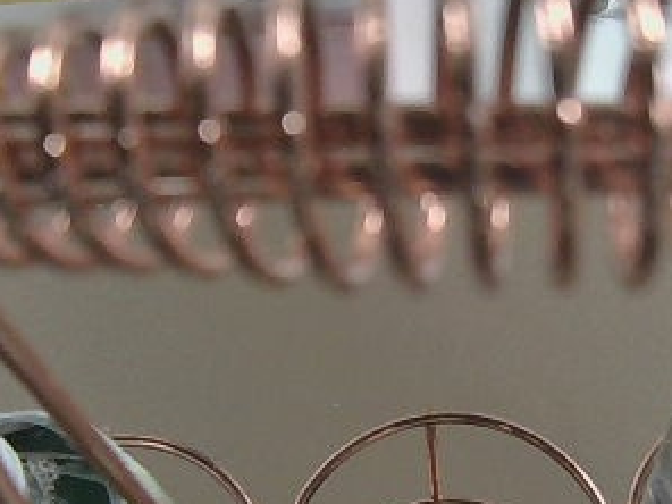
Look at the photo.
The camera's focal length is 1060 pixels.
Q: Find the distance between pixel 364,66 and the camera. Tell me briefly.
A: Estimated at 0.07 metres.
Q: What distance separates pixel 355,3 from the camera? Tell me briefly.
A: 0.53 metres or so.
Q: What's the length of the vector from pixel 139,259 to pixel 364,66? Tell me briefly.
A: Approximately 0.02 metres.
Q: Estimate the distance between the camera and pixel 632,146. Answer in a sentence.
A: The camera is 0.07 metres from pixel 632,146.
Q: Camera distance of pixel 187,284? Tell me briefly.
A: Looks like 0.45 metres.
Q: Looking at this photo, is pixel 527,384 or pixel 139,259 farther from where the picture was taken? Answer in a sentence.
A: Pixel 527,384 is further.
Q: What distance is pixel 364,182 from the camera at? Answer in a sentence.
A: I'd say 0.07 metres.
